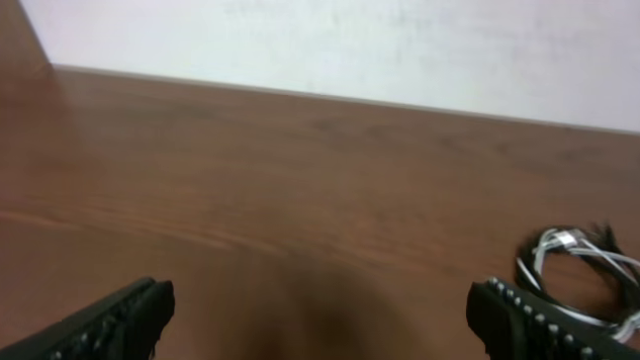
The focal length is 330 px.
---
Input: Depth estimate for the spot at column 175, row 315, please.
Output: approx. 0.284 metres
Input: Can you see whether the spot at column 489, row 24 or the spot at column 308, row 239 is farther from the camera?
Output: the spot at column 489, row 24
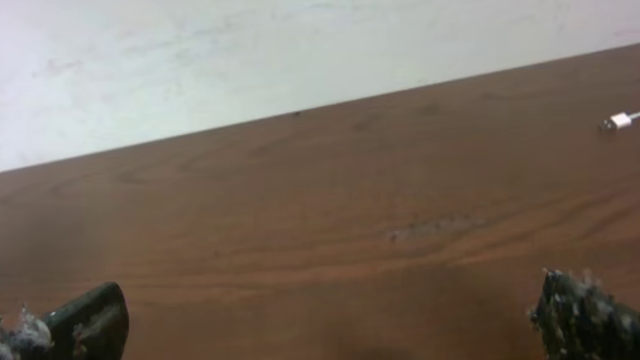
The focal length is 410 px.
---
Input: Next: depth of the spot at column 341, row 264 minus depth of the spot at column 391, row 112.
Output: approx. -0.212 metres
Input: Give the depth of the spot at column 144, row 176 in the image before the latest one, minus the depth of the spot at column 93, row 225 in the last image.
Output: -0.071 metres
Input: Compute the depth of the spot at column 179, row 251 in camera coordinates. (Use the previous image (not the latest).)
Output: approx. 0.332 metres
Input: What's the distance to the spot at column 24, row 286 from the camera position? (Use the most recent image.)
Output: approx. 0.412 metres
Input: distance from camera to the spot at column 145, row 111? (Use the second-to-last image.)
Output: approx. 0.518 metres
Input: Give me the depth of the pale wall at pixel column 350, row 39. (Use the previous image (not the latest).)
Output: approx. 0.531 metres
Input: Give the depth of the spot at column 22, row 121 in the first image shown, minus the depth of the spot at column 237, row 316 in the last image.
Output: 0.158 metres
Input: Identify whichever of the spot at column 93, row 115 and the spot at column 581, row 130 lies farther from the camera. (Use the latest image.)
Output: the spot at column 93, row 115
